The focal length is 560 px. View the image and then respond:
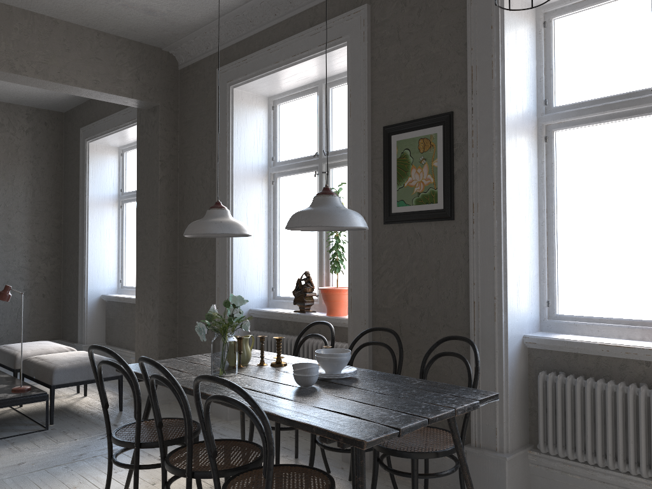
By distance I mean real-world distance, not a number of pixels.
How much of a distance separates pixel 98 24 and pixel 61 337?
4426 millimetres

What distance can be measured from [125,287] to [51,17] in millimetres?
3421

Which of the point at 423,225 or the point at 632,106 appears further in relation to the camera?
the point at 423,225

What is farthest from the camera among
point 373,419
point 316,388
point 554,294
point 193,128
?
point 193,128

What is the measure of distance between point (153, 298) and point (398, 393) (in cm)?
344

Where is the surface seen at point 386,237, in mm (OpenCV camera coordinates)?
(228, -42, 3533)

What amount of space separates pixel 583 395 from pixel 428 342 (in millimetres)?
876

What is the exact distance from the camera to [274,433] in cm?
429

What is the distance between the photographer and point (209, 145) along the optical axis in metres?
5.00

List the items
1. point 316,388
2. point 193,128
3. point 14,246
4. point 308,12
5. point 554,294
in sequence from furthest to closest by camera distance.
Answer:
point 14,246 → point 193,128 → point 308,12 → point 554,294 → point 316,388

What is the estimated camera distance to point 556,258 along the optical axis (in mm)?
3185

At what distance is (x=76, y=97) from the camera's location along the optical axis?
6815 millimetres

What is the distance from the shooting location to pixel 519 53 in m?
3.10

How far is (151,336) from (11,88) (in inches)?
139

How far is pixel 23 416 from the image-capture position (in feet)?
15.7

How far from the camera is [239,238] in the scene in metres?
4.75

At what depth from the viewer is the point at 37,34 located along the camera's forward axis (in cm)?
451

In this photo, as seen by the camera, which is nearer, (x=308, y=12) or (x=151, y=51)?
(x=308, y=12)

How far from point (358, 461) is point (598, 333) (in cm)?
163

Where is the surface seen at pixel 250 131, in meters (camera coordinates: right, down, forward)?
(-0.86, -0.97, 4.86)

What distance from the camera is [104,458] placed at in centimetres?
376

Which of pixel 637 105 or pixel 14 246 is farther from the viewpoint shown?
pixel 14 246

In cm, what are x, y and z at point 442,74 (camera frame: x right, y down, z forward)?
(53, -98, 326)
